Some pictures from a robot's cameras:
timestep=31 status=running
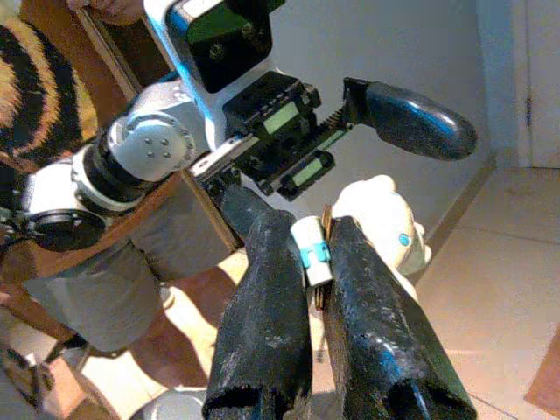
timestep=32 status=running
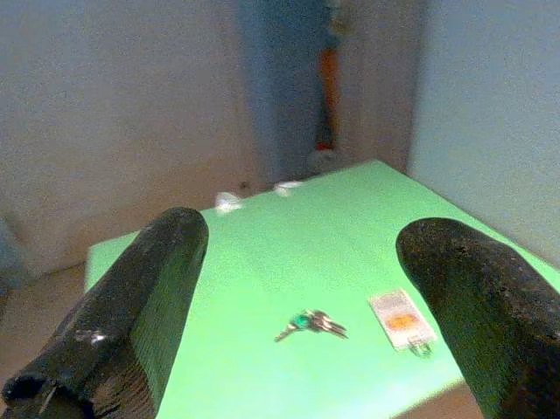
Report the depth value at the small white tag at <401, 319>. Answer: 403 mm
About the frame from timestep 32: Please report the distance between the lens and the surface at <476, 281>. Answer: 71 mm
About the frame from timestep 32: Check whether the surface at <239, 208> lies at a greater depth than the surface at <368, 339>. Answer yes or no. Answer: Yes
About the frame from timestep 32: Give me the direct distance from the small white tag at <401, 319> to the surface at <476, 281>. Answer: 366 mm
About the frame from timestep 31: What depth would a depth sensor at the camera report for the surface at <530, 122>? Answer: 1052 mm
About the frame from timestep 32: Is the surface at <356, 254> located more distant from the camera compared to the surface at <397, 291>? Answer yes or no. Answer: Yes
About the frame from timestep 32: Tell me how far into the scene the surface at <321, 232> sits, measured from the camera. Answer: 565 mm
